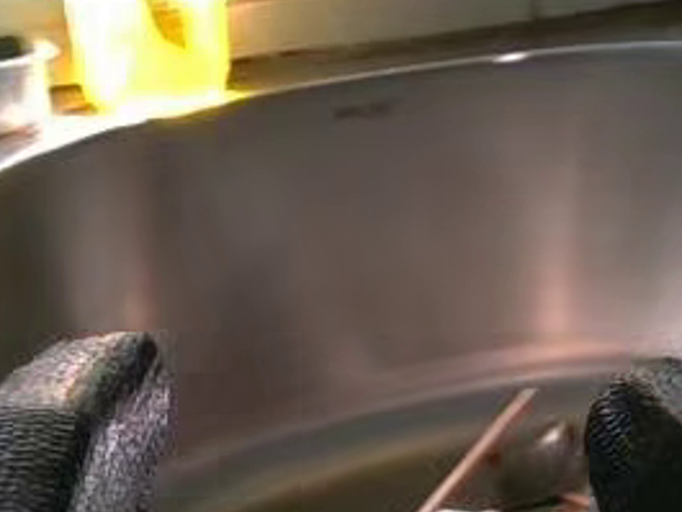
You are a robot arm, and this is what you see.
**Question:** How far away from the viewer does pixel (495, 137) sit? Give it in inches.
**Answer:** about 21.8 in

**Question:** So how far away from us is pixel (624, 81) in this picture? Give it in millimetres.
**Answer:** about 546 mm

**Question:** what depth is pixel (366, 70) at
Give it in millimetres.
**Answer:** about 547 mm

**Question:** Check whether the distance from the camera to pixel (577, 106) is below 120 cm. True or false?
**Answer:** true

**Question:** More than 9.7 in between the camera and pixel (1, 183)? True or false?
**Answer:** true

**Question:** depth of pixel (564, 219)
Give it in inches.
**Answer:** about 22.4 in

